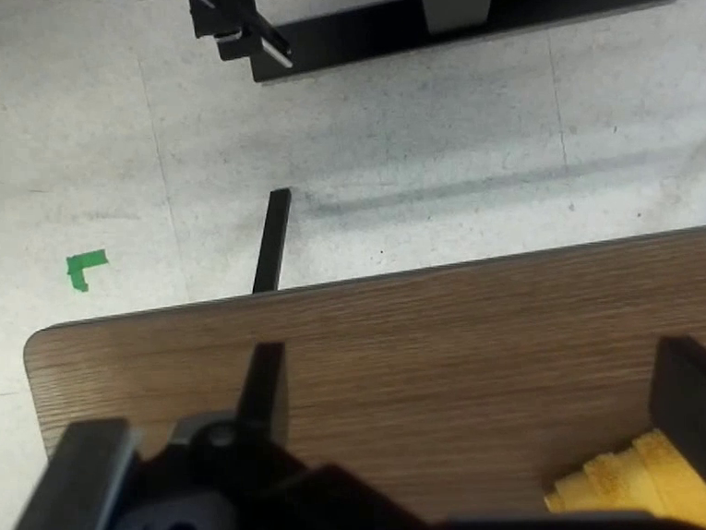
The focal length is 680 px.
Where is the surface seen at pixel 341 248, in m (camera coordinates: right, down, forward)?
(-0.019, -0.025, 1.087)

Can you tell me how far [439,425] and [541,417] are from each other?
5.2 centimetres

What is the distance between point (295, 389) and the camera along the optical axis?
36.1 cm

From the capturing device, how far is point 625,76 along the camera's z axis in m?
0.998

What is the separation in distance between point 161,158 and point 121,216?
0.119m

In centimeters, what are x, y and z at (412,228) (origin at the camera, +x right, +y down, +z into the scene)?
(9.3, -5.7, 106.7)

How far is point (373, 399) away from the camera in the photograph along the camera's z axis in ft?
1.164

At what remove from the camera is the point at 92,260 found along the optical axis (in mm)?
1148

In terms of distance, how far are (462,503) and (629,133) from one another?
31.77 inches

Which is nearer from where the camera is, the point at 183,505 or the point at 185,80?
the point at 183,505

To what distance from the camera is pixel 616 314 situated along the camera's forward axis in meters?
0.331

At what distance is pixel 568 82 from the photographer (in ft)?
3.312

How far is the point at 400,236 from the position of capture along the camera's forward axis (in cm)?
107.1

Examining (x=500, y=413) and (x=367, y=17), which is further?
(x=367, y=17)

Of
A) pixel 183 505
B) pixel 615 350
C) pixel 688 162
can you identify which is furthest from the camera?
pixel 688 162

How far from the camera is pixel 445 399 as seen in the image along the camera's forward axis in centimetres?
34.9

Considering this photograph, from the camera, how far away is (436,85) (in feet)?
3.402

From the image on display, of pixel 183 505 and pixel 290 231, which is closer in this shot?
pixel 183 505

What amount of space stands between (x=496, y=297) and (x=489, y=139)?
740mm

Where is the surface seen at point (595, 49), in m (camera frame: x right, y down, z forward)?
(0.355, -0.315, 0.999)

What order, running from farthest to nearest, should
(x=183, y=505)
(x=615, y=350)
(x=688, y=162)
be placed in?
(x=688, y=162), (x=615, y=350), (x=183, y=505)

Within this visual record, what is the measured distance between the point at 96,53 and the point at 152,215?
0.271m

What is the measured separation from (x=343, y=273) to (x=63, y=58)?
571 mm
